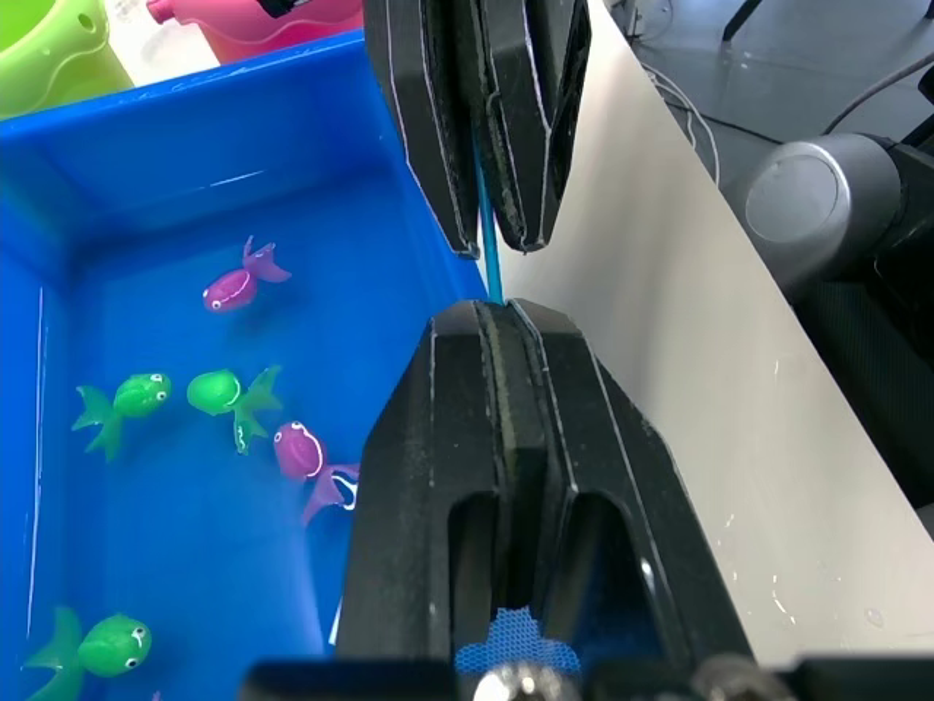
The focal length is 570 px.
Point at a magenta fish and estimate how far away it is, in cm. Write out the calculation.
Location: (299, 451)
Opposite edges: (299, 422), (335, 504)
Apparent size = √((335 - 299)² + (504 - 422)²) = 90 px
Actual size ≈ 3.4 cm
Distance = focal length · actual size / apparent size = 570 · 3.4 / 90 = 21.5 cm
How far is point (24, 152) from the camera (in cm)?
22.7
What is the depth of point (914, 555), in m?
0.199
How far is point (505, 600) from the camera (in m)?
0.067
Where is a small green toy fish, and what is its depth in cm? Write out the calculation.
Location: (215, 393)
Opposite edges: (233, 373), (238, 452)
Apparent size = √((238 - 233)² + (452 - 373)²) = 79 px
Actual size ≈ 3.2 cm
Distance = focal length · actual size / apparent size = 570 · 3.2 / 79 = 23.1 cm
